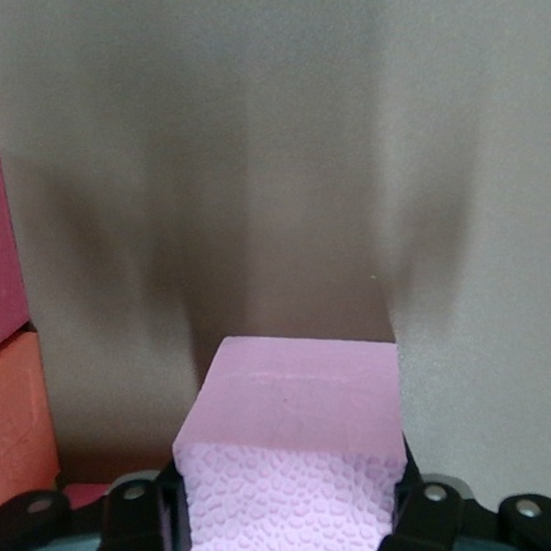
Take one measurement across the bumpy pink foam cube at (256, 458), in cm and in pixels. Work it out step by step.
Actual size: about 5.4 cm
Opposite edges: (175, 458), (404, 458)
Size in pixels = 404 - 175 = 229 px
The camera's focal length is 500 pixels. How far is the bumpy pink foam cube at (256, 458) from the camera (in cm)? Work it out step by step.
Distance = focal length * actual size / size in pixels = 500 * 5.4 / 229 = 11.8 cm
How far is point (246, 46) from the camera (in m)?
0.141
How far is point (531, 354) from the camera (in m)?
0.174
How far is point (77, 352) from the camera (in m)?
0.175
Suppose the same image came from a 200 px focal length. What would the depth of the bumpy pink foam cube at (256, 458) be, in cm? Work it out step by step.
Distance = focal length * actual size / size in pixels = 200 * 5.4 / 229 = 4.7 cm
